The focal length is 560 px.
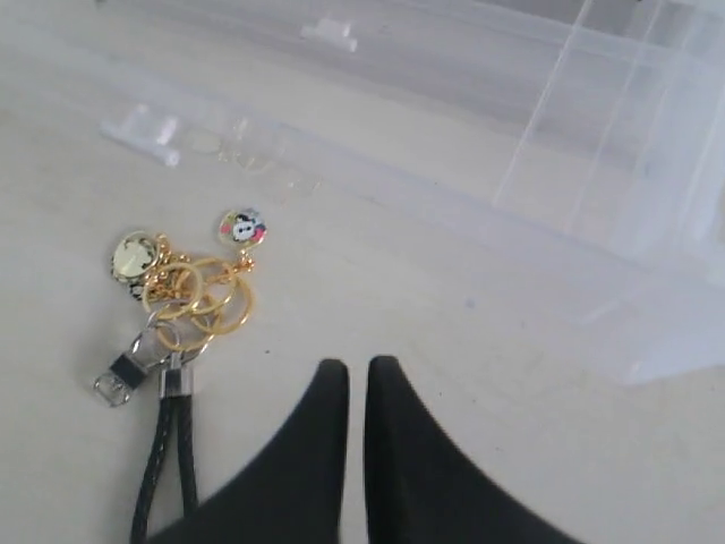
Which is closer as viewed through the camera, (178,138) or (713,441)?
(713,441)

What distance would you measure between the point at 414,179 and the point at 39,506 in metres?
0.227

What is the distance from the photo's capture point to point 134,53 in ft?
1.097

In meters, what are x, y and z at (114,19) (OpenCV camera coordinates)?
(-0.151, -0.140, 0.346)

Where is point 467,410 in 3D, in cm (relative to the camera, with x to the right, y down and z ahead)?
(4.6, 7.0, 24.1)

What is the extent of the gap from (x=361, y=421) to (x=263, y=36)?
0.919 feet

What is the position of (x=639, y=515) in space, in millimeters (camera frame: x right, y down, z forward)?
(109, 104, 220)

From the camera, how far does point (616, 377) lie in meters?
0.240

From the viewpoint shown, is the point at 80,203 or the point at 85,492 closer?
the point at 85,492

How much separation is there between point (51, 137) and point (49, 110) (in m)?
0.019

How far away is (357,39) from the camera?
31.5 centimetres

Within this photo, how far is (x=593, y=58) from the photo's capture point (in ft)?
0.965

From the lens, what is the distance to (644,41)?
0.971 ft

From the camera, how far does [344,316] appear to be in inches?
10.32

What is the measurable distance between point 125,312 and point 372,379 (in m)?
0.208

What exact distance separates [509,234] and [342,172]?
90 mm

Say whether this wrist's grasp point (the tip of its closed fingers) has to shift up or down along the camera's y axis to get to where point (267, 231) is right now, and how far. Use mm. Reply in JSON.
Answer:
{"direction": "up", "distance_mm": 40}

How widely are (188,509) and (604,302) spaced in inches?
7.92

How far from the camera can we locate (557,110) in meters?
0.288

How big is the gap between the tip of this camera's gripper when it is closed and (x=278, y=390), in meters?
0.142

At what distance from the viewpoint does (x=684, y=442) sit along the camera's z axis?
0.228 meters

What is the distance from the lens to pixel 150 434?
0.253 metres

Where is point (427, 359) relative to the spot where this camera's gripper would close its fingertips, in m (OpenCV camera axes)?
(0.031, 0.018, 0.131)

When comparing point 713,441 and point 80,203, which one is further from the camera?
point 80,203

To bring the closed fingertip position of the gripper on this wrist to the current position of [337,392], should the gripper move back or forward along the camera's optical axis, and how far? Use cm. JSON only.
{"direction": "back", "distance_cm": 2.2}
